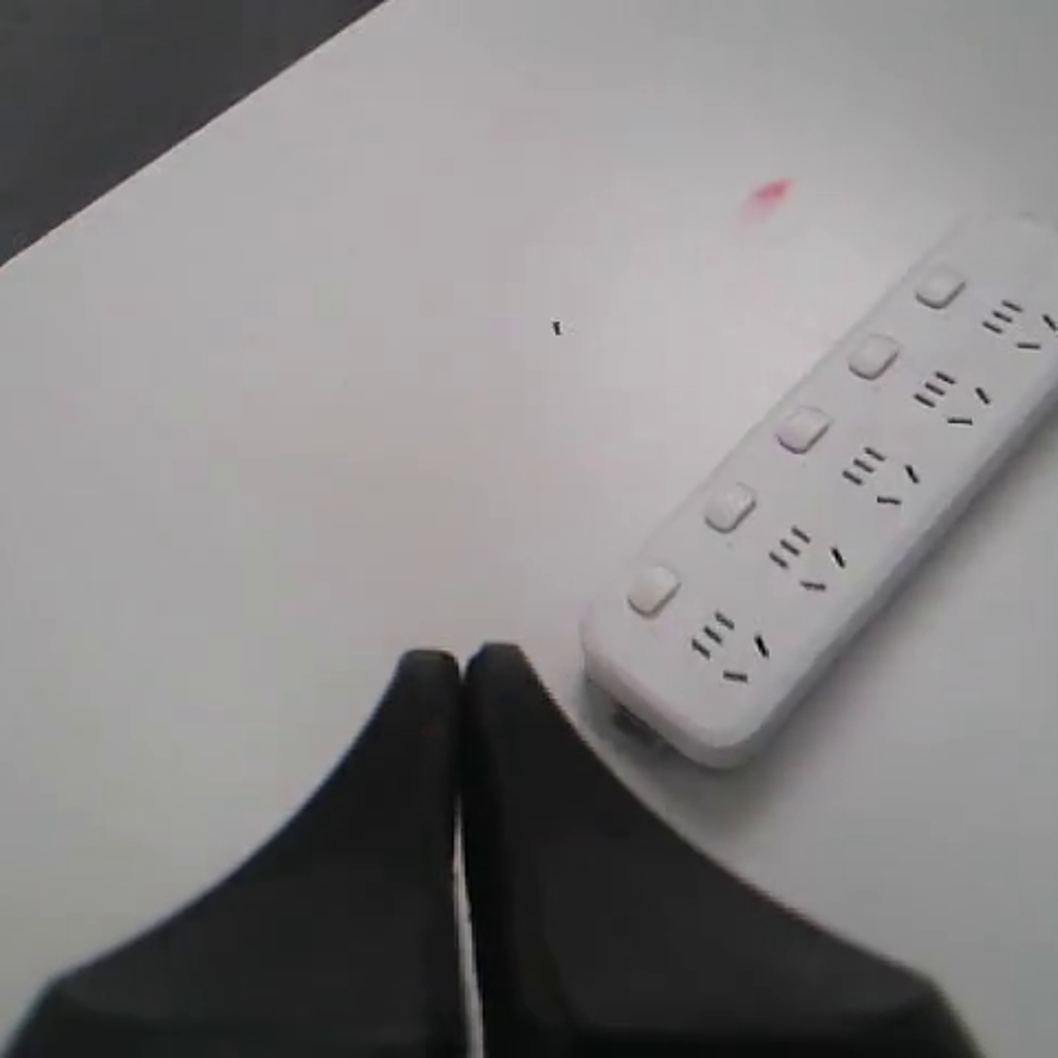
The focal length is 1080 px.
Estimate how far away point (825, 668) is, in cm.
38.5
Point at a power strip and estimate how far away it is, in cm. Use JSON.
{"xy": [865, 472], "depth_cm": 38.8}
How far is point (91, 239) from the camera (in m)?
0.602
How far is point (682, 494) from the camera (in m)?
0.436
